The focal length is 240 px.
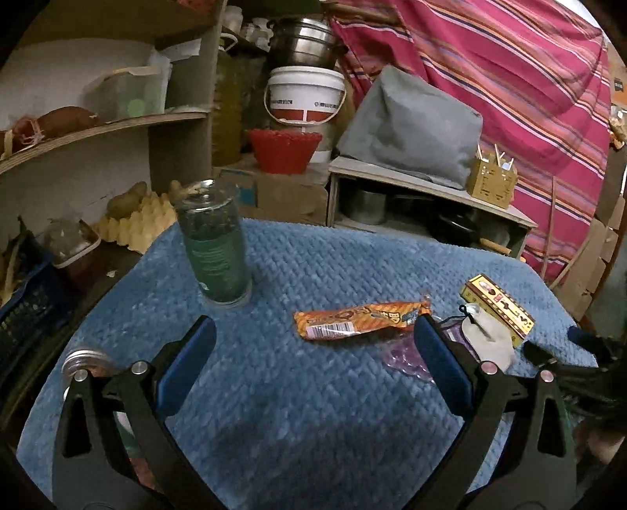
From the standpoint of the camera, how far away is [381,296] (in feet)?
0.908

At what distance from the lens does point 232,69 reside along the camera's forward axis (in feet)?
2.034

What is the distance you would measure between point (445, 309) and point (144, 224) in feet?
2.135

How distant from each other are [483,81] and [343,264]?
1121mm

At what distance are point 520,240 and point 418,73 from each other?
77.8cm

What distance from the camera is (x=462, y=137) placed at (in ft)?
2.009

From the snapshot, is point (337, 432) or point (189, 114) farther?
point (189, 114)

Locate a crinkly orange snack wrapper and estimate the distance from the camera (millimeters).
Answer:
[361, 320], 210 millimeters

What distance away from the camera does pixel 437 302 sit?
272 mm

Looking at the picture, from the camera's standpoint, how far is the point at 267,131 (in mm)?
653

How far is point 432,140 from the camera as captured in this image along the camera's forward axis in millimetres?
652

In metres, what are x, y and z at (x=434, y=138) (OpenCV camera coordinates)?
(0.385, -0.356, 0.647)

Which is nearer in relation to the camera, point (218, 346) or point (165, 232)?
point (218, 346)

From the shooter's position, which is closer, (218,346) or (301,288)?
(218,346)

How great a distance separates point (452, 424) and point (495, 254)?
0.378 meters

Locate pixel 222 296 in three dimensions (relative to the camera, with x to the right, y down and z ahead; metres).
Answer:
(-0.090, 0.047, 0.227)

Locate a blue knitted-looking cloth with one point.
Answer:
[321, 392]

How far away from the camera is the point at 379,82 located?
0.664 metres

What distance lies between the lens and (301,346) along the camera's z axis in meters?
0.209

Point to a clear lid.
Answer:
[207,195]
